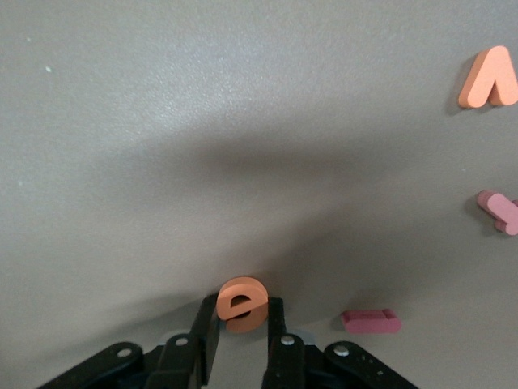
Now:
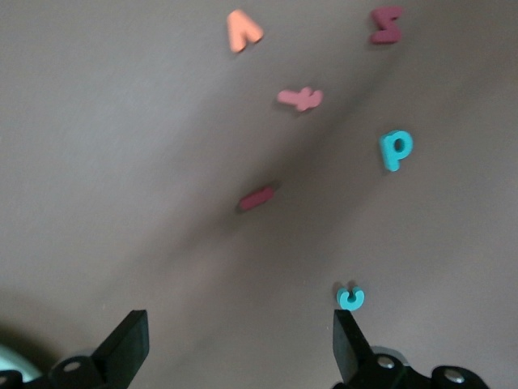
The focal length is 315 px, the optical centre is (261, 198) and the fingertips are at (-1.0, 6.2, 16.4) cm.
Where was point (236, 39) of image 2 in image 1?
[476, 88]
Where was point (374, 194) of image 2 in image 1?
out of view
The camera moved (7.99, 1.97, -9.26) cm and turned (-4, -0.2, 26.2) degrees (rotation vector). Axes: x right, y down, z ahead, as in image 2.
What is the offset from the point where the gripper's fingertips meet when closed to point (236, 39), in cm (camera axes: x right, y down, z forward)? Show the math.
Match in image 1: (476, 88)
Lens distortion: small
With the camera's turn undone = (476, 88) rotated by (4, 0.2, -26.2) degrees = (407, -25)
Shift in x = 407 - 236 = 171 px
Pixels from centre = 407 - 261 = 146 px
Depth = (focal length * move right - pixels from centre * move ahead) / shift = (315 * 7.99 - 146 * (-9.26)) / 171 = (2516.85 - (-1351.96)) / 171 = 3868.81 / 171 = 22.6 cm
Right of the camera = (x - centre x) * depth / focal length = (236 - 261) * 22.6 / 315 = -1.8 cm
Down from the camera = (y - centre y) * depth / focal length = (39 - 198) * 22.6 / 315 = -11.4 cm
Offset = (right, down, depth) - fingertips = (-1.8, -11.4, 22.6) - (-1.0, 6.2, 16.4) = (-0.8, -17.6, 6.2) cm
Between the fingers? no
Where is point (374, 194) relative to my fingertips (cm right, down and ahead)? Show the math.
Match in image 1: out of view, so can't triangulate
Depth ~ 27.7 cm
Right of the camera = (x - centre x) * depth / focal length = (374 - 261) * 27.7 / 315 = 9.9 cm
Down from the camera = (y - centre y) * depth / focal length = (194 - 198) * 27.7 / 315 = -0.4 cm
Offset = (right, down, depth) - fingertips = (9.9, -0.4, 27.7) - (-1.0, 6.2, 16.4) = (10.9, -6.6, 11.3) cm
Between the fingers? no
